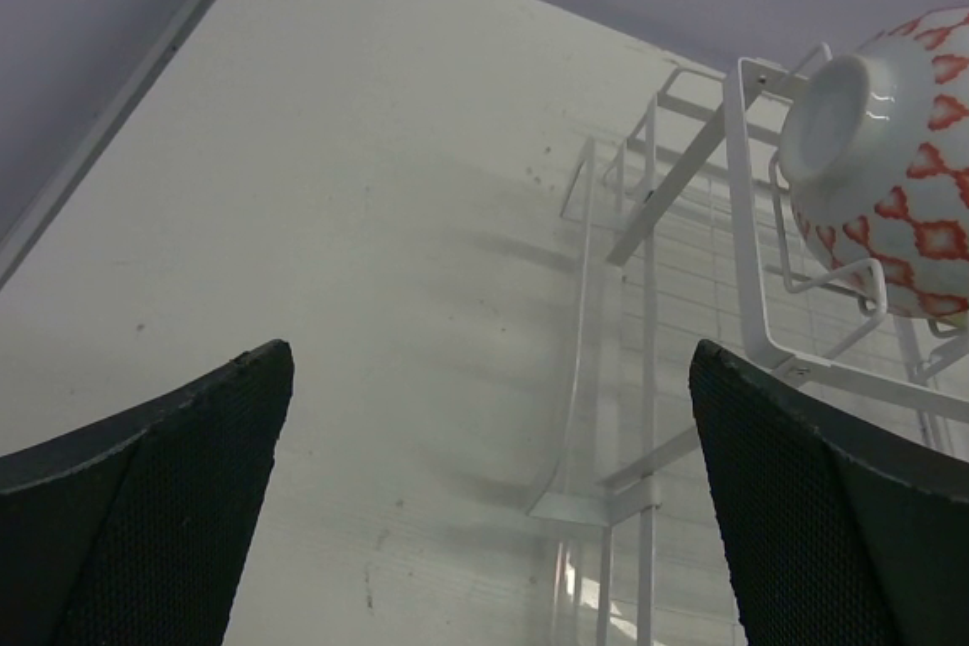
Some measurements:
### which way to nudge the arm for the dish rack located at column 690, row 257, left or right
right

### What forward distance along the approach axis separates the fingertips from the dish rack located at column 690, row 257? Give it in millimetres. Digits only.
310

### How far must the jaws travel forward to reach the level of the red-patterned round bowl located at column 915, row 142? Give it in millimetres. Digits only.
91

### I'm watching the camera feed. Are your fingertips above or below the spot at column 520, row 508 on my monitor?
above

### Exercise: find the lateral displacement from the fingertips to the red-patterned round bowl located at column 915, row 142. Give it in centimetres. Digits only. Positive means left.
-13.6

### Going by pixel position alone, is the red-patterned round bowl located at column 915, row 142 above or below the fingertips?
above

